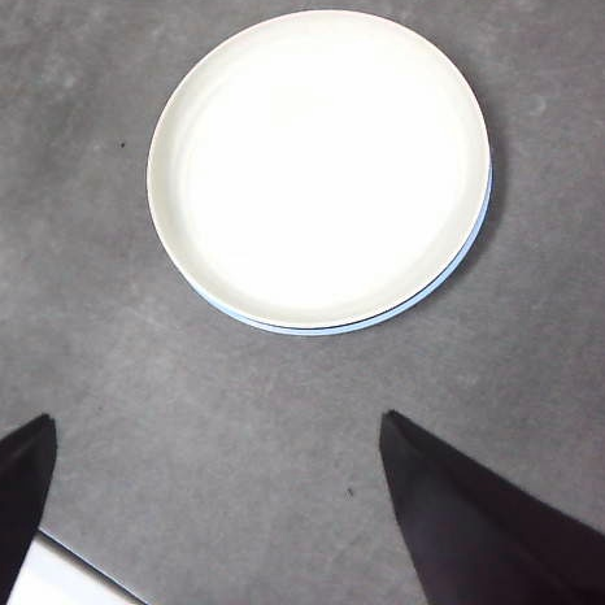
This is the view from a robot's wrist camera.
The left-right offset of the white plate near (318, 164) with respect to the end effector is 6.6 centimetres right.
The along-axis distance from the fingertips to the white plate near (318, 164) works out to 28.6 centimetres.
